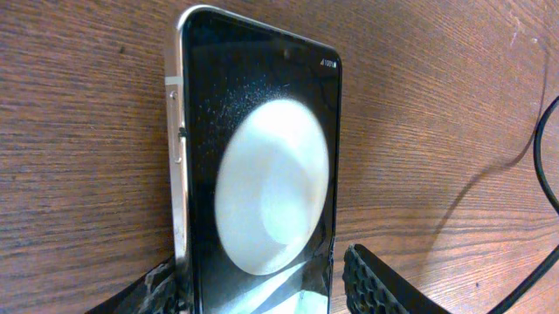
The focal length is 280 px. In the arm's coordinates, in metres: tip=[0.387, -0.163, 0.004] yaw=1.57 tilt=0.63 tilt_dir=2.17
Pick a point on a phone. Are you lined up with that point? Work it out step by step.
Phone: at (253, 77)
Where the gripper would land if lowered straight down: (277, 257)
Offset right in the image ≈ -0.011 m
Offset up in the image ≈ 0.058 m
Image right, in the arm's axes = (cos(yaw), sin(yaw)) = (cos(1.57), sin(1.57)) = (0.001, 1.000)
Image up, in the arm's axes = (-sin(yaw), cos(yaw)) = (-1.000, 0.001)
Move = offset right × image right + offset up × image up = -0.011 × (0.001, 1.000) + 0.058 × (-1.000, 0.001) = (-0.058, -0.011) m
Goal = tip + move = (0.387, -0.163) + (-0.058, -0.011) = (0.329, -0.174) m
Length of the move = √((-0.058)² + (-0.011)²) = 0.059 m
Lined up (within 0.02 m)? 0.059 ≥ 0.02, so no
